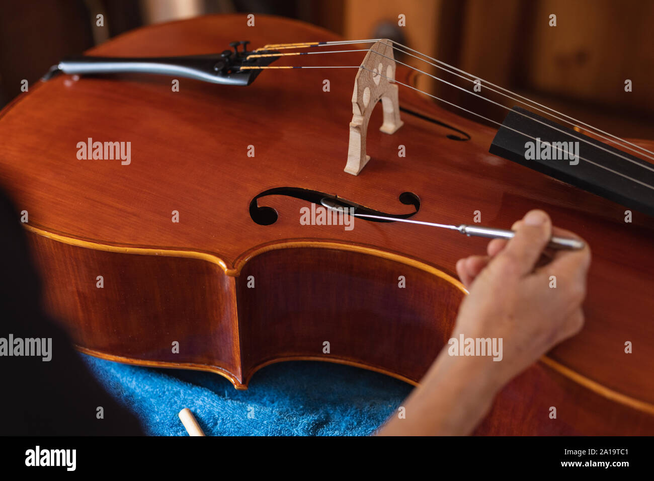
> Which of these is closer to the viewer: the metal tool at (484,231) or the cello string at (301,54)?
the metal tool
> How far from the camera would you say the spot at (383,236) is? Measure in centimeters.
62 cm
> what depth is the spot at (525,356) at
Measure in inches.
20 in
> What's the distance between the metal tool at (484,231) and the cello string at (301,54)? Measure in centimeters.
31 cm
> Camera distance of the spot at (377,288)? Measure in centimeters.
64 cm
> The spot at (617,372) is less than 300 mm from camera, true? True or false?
false
